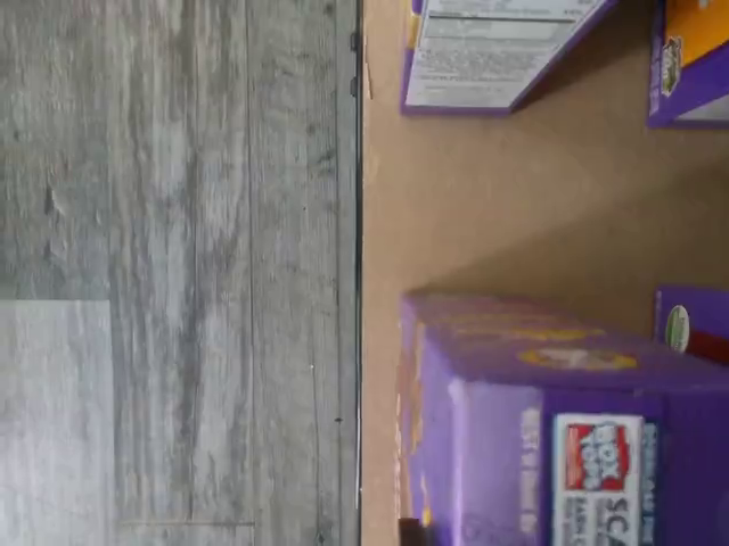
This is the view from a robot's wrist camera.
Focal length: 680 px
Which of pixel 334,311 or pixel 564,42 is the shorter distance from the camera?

Pixel 564,42

